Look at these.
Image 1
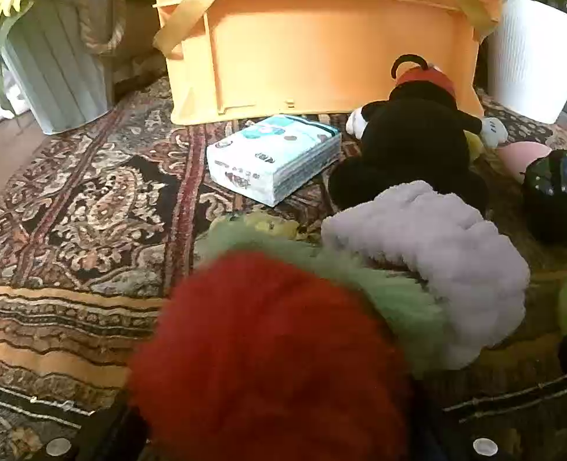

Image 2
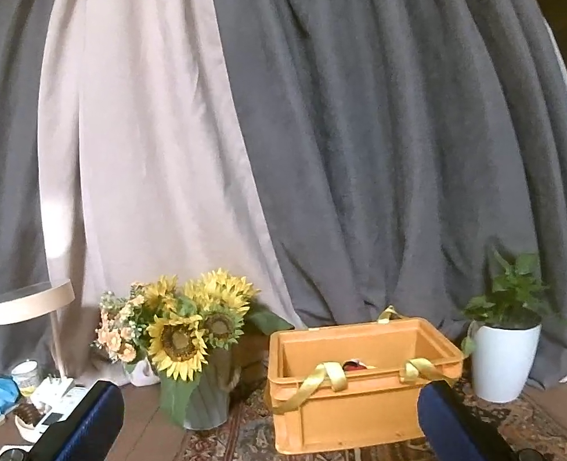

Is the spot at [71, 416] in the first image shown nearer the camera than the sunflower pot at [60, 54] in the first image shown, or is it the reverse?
The spot at [71, 416] in the first image shown.
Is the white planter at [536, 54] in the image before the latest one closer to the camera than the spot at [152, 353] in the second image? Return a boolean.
True
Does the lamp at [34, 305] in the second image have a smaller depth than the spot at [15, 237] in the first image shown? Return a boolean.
False
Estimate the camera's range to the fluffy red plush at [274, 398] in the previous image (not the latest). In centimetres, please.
7.0 cm.
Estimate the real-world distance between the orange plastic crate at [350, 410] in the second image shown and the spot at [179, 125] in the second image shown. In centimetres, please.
58.0 cm.
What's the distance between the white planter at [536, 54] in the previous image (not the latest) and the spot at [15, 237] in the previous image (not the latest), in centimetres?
53.9 cm.
